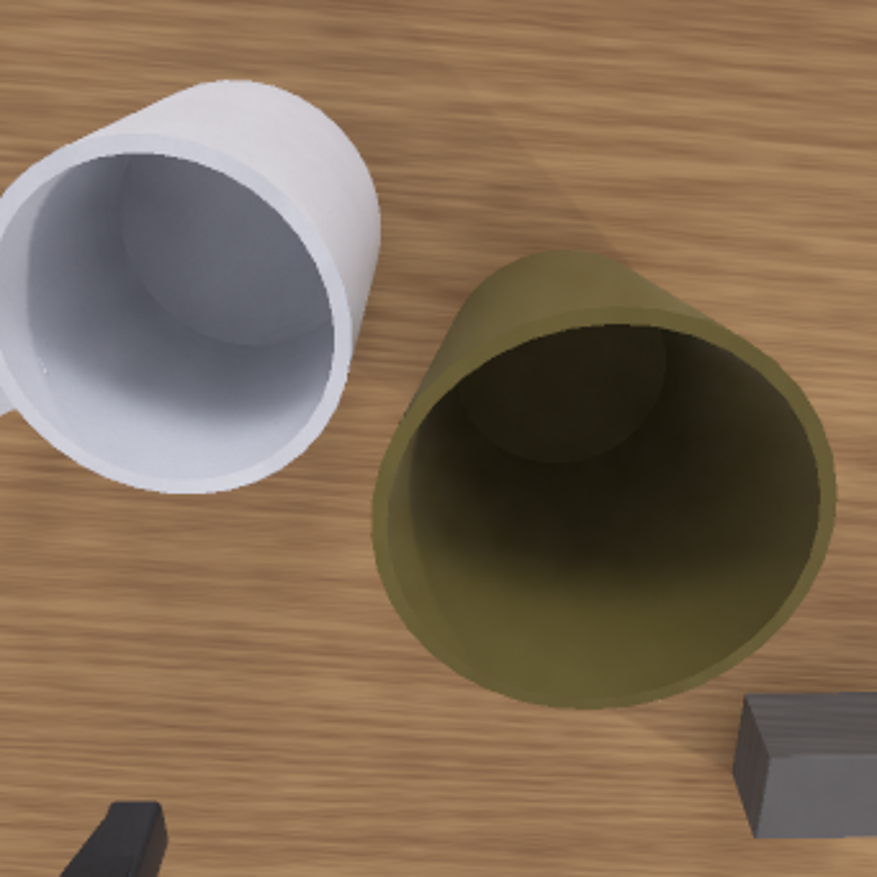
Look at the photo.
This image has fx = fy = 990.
Does the extended centerline of the gripper come within 5 cm of the cup at [597, 492]? Format: JSON
Answer:
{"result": true}
how far is the mug at [173, 291] off the gripper centerline, left or right in cm? Format: JSON Use signs: + is right.
Answer:
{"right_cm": -8.0}
How far away does the mug at [173, 291] sit from the point where this was shot in cm? Format: JSON
Answer:
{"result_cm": 24.4}
how far to the block at [821, 765] from the fingertips
[cm] Format: JSON
Answer:
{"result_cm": 18.4}
Does the hand's line of travel pass pixel [731, 677] at a distance of 5 cm or less? Format: JSON
Answer:
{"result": false}
For the mug at [173, 291], give the up-or-down offset from the gripper's boresight in the wrist image. [cm] Format: JSON Use signs: + is up.
Answer:
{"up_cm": 2.6}
